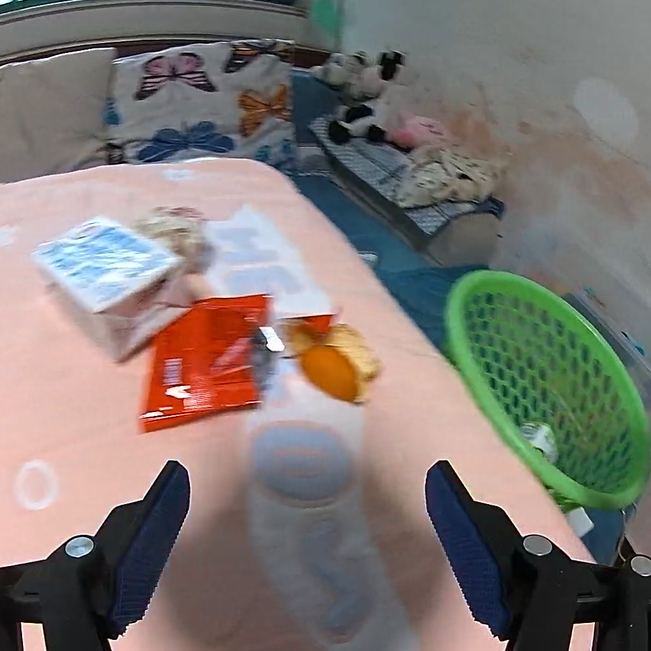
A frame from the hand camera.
- What sign is the crumpled paper seen at (x=174, y=229)'s horizontal offset from centre if rightward counts as positive, negative or positive?
- negative
- Consider two statements: the red wrapper seen at (x=208, y=369) is to the right of the orange wrapper seen at (x=335, y=364), and the red wrapper seen at (x=208, y=369) is to the left of the orange wrapper seen at (x=335, y=364). Which statement holds, the second claim or the first claim?
- the second claim
- After swapping the positions of the red wrapper seen at (x=208, y=369) and the orange wrapper seen at (x=335, y=364) in an editor, which side of the red wrapper seen at (x=208, y=369) is the orange wrapper seen at (x=335, y=364) on, right or left?
- left
